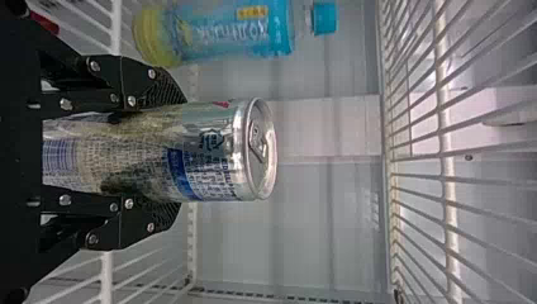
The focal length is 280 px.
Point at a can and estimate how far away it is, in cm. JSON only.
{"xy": [189, 152], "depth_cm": 12.2}
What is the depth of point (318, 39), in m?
0.416
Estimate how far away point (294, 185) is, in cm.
40.2
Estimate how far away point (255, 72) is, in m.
0.431
